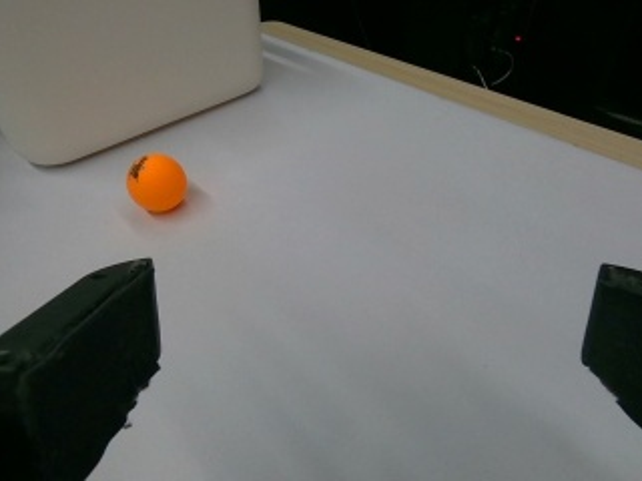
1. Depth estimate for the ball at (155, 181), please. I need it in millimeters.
294 mm.
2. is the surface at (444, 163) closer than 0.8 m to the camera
Yes.
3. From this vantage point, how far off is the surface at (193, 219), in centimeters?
30.8 cm.
